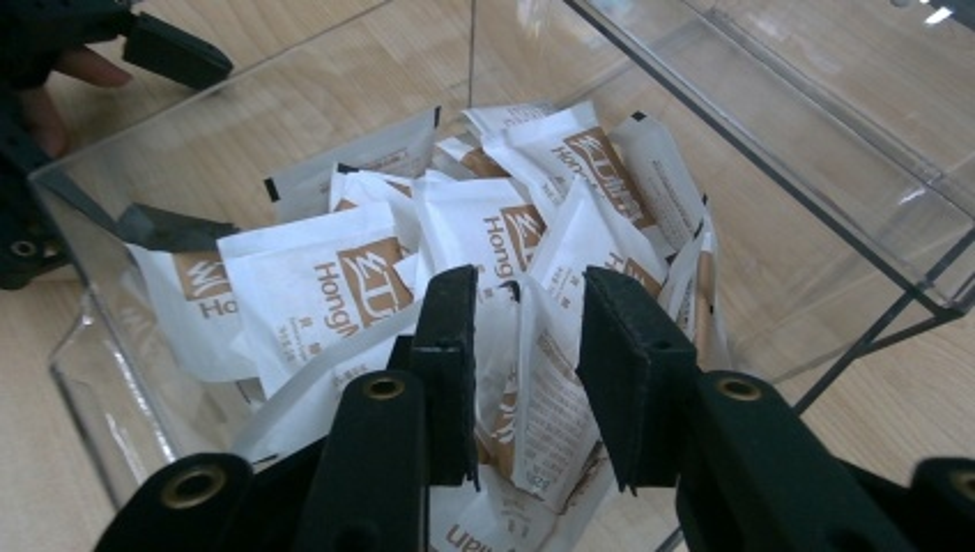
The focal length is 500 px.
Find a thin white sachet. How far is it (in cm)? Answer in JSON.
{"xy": [316, 284], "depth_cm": 14.1}
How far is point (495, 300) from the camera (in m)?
0.14
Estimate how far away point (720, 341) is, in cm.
15.4
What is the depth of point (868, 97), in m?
0.27
